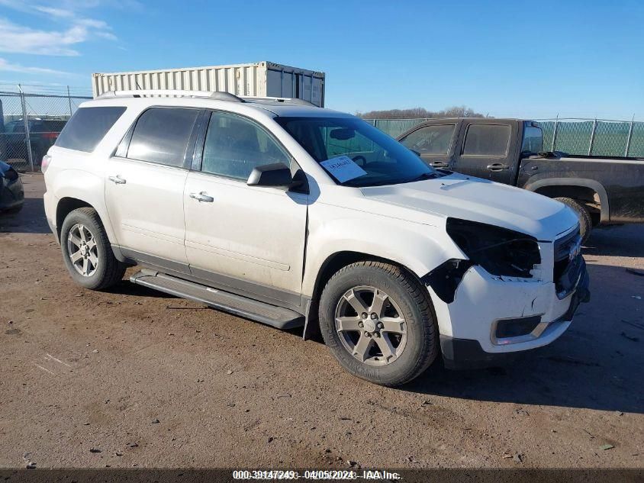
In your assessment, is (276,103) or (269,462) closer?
(269,462)

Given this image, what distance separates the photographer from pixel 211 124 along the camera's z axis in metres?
4.38

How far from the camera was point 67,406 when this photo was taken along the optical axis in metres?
3.29

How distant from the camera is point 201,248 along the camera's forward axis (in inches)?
170

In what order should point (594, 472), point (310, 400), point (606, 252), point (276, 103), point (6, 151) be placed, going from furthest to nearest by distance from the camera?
point (6, 151)
point (606, 252)
point (276, 103)
point (310, 400)
point (594, 472)

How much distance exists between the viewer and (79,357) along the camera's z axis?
3960 millimetres

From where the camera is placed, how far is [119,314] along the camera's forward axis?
4826 mm

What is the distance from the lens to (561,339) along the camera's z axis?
442cm

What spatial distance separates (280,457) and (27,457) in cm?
136

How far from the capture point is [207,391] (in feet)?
11.5

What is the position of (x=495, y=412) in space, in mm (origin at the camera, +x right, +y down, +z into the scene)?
(1114, 1097, 3331)

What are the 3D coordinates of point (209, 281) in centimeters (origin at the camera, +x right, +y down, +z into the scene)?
(-96, 35, 445)

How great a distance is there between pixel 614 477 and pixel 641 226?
8388 millimetres

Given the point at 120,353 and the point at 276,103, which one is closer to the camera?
the point at 120,353

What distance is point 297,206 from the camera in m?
3.76

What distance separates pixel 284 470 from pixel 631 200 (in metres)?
6.20

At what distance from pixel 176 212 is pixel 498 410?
2910mm

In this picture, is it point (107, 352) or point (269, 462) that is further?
point (107, 352)

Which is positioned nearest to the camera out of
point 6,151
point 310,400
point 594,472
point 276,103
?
point 594,472

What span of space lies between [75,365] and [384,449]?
7.79ft

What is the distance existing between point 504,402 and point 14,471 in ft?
9.54

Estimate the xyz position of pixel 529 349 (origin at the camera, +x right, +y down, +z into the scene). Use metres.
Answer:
(1.33, 0.70, 3.34)

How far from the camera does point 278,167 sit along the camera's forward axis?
3723 millimetres
